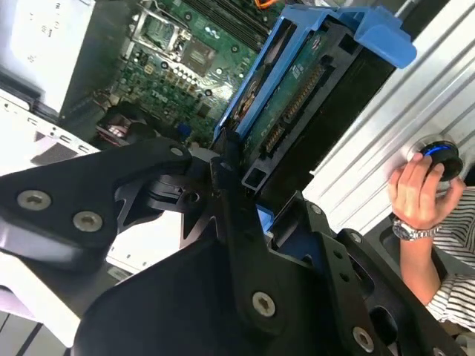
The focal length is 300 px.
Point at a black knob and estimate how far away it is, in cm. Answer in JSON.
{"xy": [442, 151], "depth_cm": 45.4}
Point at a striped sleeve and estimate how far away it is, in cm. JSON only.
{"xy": [453, 304], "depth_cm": 62.1}
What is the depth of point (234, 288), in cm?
6.3
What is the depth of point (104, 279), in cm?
6.7
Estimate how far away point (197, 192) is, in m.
0.114
